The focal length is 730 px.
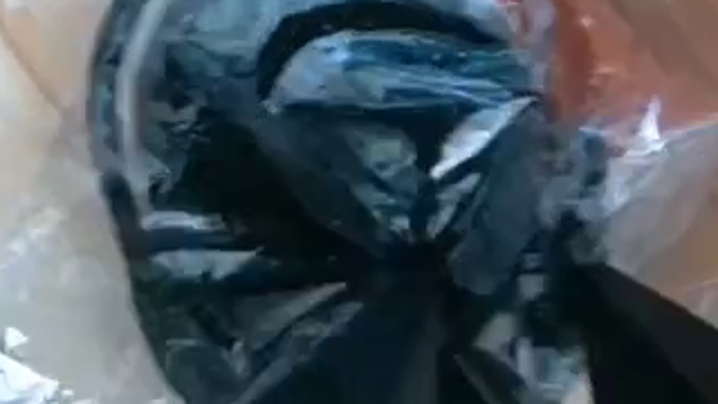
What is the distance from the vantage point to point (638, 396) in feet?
0.261

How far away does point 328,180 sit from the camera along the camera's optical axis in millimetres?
96

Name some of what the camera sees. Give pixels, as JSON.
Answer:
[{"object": "clear wrapper", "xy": [324, 147]}]

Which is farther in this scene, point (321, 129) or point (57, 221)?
point (57, 221)

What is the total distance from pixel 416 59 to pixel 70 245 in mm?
68

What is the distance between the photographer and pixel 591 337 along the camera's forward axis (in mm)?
96

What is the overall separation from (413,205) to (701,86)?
0.046m

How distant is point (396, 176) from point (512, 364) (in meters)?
0.032

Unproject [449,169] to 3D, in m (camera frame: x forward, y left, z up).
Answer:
(0.092, -0.012, 0.004)

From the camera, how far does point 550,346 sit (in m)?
0.100

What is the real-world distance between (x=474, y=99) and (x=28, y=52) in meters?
0.071

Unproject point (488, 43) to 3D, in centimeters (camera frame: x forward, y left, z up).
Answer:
(8.9, -1.6, 2.0)

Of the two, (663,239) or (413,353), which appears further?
(663,239)

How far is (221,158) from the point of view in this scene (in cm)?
10.0

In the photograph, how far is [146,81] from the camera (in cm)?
10.0

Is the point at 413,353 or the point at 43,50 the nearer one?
the point at 413,353

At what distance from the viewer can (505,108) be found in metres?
0.090

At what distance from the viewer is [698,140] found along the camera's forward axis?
9.9cm
